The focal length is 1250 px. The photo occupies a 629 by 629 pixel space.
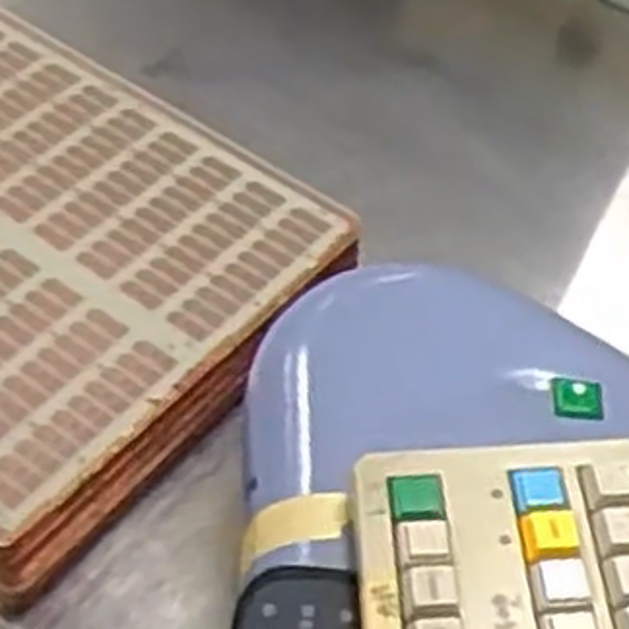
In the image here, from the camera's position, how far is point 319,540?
47.4cm

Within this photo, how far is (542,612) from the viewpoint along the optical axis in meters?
0.423

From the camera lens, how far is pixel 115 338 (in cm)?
60.2

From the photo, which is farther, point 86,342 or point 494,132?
point 494,132

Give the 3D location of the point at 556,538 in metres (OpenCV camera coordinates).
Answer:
(0.083, 0.077, 0.438)

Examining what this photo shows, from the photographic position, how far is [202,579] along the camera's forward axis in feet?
1.892

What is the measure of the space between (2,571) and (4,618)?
1.20 inches

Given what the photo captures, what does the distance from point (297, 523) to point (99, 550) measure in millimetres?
142

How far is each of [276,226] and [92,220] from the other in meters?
0.095

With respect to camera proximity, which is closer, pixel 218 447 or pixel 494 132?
pixel 218 447

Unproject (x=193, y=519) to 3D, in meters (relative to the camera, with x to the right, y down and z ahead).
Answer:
(-0.057, 0.095, 0.599)

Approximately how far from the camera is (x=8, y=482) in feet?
1.796

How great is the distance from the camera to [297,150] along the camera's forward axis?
2.505 feet

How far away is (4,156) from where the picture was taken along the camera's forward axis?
2.208 feet

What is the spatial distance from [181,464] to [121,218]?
132 mm

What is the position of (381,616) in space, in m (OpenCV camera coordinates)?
(0.022, 0.099, 0.425)

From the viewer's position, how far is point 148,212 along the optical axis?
0.655 metres

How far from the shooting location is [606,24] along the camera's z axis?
0.917 m

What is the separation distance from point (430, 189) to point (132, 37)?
24.1 centimetres

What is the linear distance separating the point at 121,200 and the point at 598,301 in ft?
0.907
